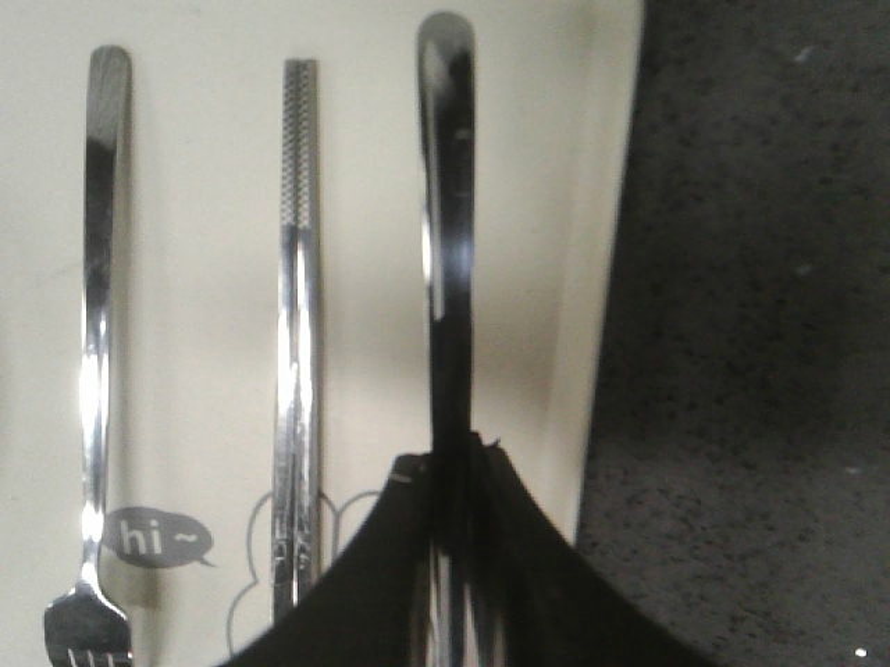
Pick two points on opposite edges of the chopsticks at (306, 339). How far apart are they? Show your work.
Actual span ≈ 1.1 cm
Edges: (279, 339), (322, 340)
Span in pixels = sqrt((322 - 279)^2 + (340 - 339)^2) = 43 px
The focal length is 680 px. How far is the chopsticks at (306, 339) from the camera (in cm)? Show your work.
Depth = focal length * actual span / span in pixels = 680 * 1.1 / 43 = 17.4 cm
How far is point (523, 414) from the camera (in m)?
0.182
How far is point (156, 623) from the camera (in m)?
0.198
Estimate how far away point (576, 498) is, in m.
0.182
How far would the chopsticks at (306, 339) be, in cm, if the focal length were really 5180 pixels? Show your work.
Depth = focal length * actual span / span in pixels = 5180 * 1.1 / 43 = 132.5 cm
